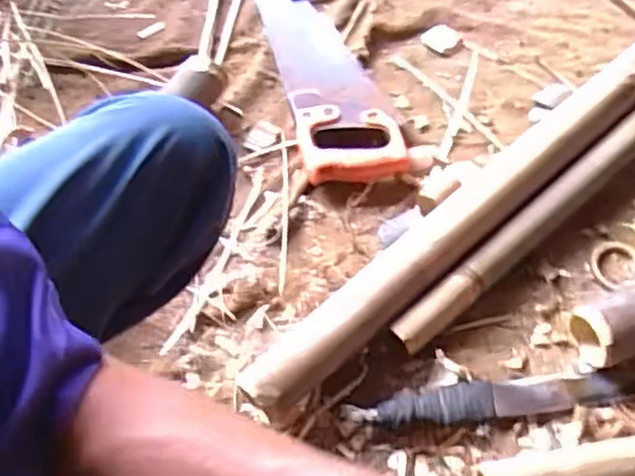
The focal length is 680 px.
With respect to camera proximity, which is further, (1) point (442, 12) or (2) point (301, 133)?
(1) point (442, 12)

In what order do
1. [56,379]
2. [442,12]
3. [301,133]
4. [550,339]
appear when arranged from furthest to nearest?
[442,12], [301,133], [550,339], [56,379]

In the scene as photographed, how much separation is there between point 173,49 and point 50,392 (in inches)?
26.77

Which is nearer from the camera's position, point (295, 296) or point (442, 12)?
point (295, 296)

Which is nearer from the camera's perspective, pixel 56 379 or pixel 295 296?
pixel 56 379

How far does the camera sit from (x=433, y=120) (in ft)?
2.607

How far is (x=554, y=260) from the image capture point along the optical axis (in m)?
0.685

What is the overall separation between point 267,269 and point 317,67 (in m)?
0.289

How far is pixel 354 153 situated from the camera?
0.741m

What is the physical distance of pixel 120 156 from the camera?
1.429 feet

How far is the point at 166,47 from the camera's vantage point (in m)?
0.866

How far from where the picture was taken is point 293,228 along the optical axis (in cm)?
72.7

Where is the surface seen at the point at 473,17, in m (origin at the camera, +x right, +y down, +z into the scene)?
(0.206, -0.292, 0.885)

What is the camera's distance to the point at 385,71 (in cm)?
84.2

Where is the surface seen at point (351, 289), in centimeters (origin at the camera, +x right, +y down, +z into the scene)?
(3.2, 4.7, 63.7)

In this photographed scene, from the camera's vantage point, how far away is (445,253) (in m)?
0.646

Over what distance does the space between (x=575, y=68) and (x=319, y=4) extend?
13.51 inches

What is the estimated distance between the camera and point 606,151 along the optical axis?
2.333 feet

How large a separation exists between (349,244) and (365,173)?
0.082 m

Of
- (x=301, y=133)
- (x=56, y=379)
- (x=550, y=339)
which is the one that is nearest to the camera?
(x=56, y=379)

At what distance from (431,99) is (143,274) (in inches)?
18.89

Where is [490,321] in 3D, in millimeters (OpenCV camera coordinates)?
(166, 79, 654)

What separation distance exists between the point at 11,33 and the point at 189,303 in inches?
18.55
